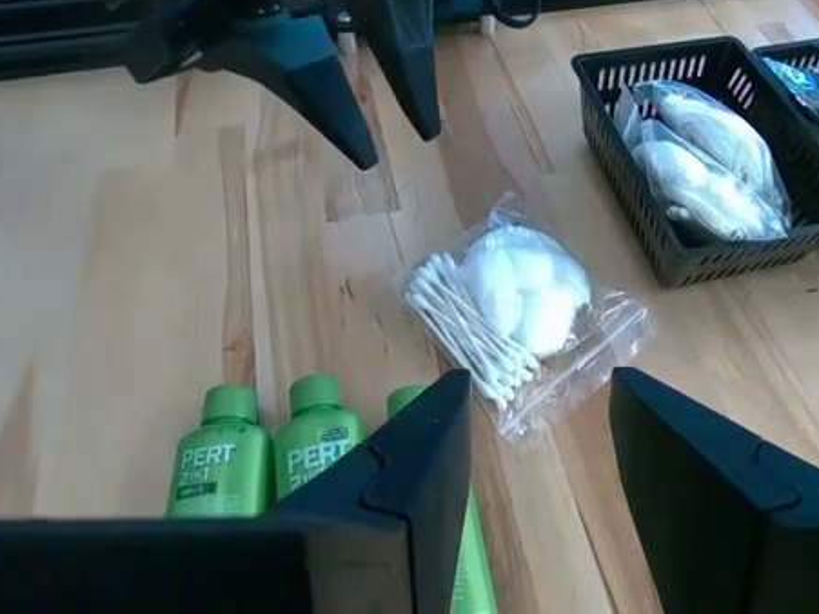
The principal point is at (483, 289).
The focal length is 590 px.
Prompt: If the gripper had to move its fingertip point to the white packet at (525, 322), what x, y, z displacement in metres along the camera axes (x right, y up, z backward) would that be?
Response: [0.004, 0.001, -0.180]

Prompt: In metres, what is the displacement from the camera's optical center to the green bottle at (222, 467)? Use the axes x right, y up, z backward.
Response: [-0.110, -0.072, -0.235]

